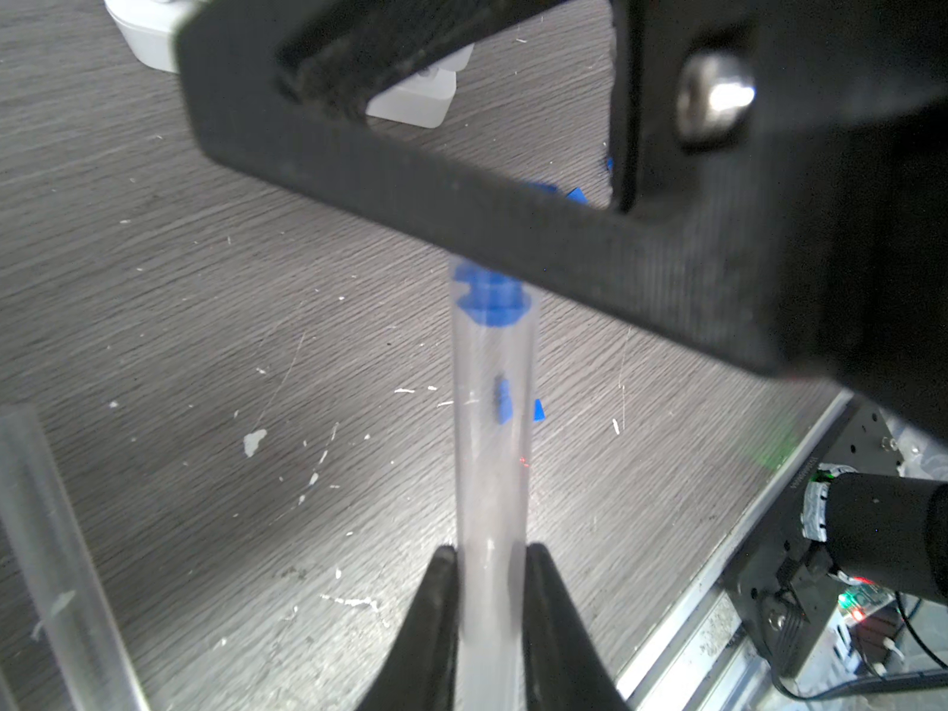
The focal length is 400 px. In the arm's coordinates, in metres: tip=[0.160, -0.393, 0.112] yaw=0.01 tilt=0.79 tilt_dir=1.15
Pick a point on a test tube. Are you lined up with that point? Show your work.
Test tube: at (8, 439)
Where the gripper would land if lowered vertically: (396, 511)
Offset right in the picture ≈ -0.137 m
Offset up in the picture ≈ 0.029 m
Picture right, in the arm's axes = (cos(yaw), sin(yaw)) = (cos(0.01), sin(0.01)) = (1.000, 0.010)
Picture up, in the arm's axes = (-sin(yaw), cos(yaw)) = (-0.010, 1.000)
Move = offset right × picture right + offset up × picture up = -0.137 × (1.000, 0.010) + 0.029 × (-0.010, 1.000) = (-0.137, 0.028) m
Goal = tip + move = (0.160, -0.393) + (-0.137, 0.028) = (0.023, -0.365) m
Length of the move = √((-0.137)² + 0.028²) = 0.140 m
Lined up (within 0.02 m)? 0.140 ≥ 0.02, so no
